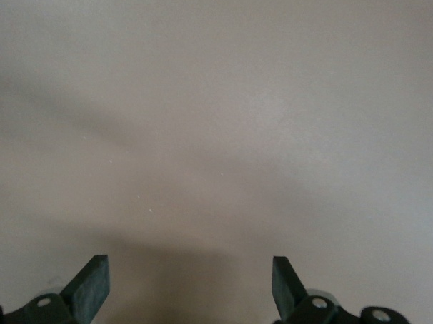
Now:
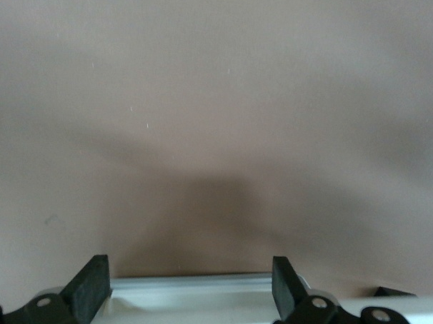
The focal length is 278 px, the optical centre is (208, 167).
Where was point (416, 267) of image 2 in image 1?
out of view
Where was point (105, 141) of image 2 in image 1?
[113, 220]
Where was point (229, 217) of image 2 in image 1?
[210, 283]
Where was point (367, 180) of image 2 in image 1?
[324, 258]
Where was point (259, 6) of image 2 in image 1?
[251, 128]
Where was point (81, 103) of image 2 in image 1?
[96, 190]
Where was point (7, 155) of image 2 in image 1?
[24, 227]
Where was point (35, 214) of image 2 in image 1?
[41, 276]
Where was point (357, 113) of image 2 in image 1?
[320, 209]
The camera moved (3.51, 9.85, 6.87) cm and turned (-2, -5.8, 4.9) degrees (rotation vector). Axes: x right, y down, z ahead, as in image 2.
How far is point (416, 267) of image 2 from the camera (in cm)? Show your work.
Match in image 1: out of view, so can't triangulate
Depth by eye ≈ 42.0 cm
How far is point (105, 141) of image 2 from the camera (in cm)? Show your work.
Match in image 1: (113, 220)
Lens distortion: small
Without the rotation = (113, 220) rotated by (2, 5.8, -4.9) degrees = (148, 215)
Shift in y = 215 - 141 = 74 px
Pixels from centre = 215 - 167 = 48 px
Depth = (focal length × move down - pixels from centre × move ahead) / shift = (278 × 9.85 - 48 × 6.87) / 74 = (2738.3 - 329.76) / 74 = 2408.54 / 74 = 32.5 cm
